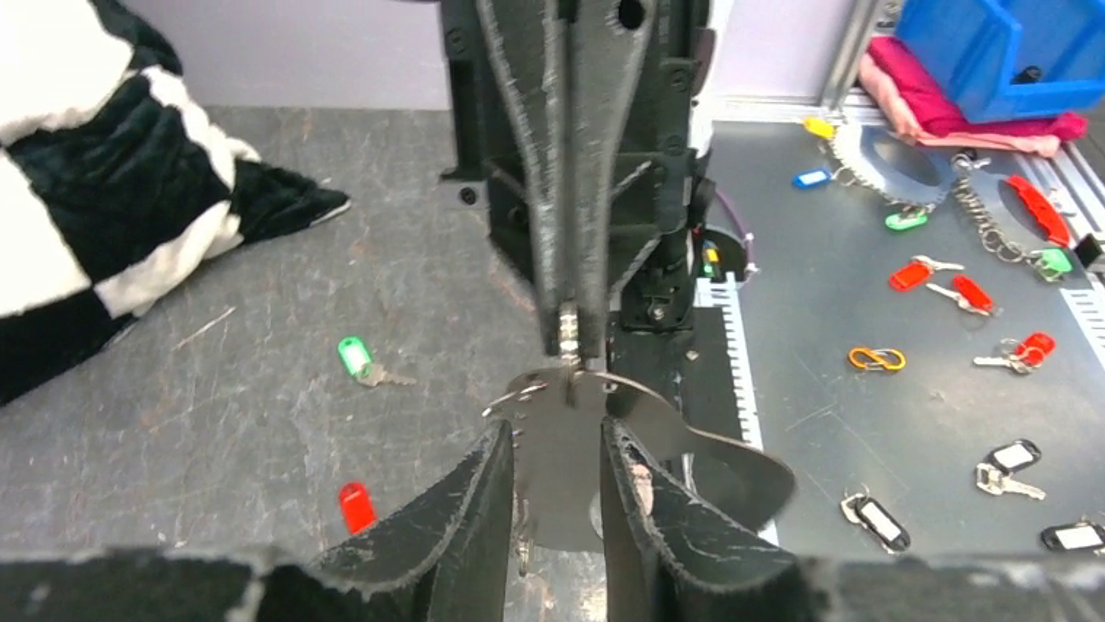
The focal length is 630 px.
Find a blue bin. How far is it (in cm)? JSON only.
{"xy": [977, 40], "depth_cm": 72.5}
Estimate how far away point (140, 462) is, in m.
0.521
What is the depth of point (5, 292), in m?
0.496
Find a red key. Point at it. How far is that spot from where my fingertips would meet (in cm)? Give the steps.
Where the fingertips would meet: at (553, 430), depth: about 14.9 cm
Red key: at (970, 290), depth: about 63.3 cm
Forward = object depth - fingertip depth = 63.3 - 14.9 = 48.4 cm
Right of the fingertips: about 41.7 cm
Down from the fingertips: about -8.1 cm
Distance = sqrt(forward^2 + right^2 + down^2) = sqrt(48.4^2 + 41.7^2 + (-8.1)^2) = 64.4 cm
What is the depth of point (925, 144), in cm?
77.3
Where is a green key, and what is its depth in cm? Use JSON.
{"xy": [353, 350], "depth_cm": 58.8}
